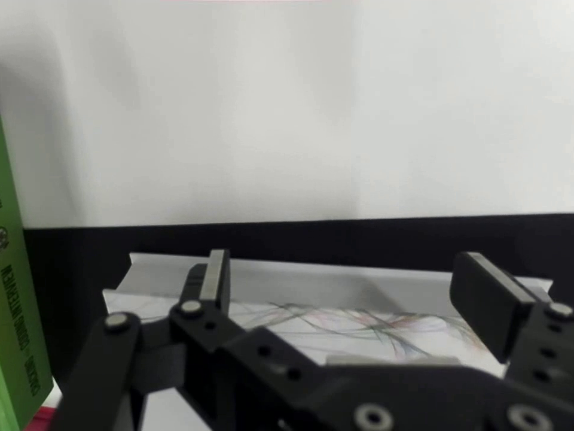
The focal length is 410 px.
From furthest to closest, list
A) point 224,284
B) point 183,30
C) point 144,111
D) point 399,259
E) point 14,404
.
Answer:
point 14,404 → point 399,259 → point 144,111 → point 183,30 → point 224,284

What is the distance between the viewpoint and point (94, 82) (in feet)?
0.663

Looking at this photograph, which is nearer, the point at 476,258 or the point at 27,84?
the point at 476,258

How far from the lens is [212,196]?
0.745 feet

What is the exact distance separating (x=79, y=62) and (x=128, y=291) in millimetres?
119

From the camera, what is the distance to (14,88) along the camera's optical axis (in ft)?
0.679

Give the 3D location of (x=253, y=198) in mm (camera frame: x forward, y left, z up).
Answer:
(225, 19, 9)

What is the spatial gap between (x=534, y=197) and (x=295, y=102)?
126 mm

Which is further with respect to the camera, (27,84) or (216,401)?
(27,84)

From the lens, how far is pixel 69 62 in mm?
198

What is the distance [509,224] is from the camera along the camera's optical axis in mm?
218

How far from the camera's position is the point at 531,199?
8.29 inches

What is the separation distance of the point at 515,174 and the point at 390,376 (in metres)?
0.158

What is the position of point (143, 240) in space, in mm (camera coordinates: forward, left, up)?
(245, 88, -15)

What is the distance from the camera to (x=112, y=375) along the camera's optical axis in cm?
8.6

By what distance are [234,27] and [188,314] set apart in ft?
0.445

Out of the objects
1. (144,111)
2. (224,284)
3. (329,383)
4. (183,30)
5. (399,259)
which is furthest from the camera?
(399,259)

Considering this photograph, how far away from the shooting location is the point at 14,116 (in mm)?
214

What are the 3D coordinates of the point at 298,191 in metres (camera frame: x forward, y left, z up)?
(0.221, -0.006, 0.013)

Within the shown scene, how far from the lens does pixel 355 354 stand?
0.218m

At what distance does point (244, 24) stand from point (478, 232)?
15.6 cm

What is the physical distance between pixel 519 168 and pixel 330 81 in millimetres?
100

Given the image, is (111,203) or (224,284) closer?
(224,284)
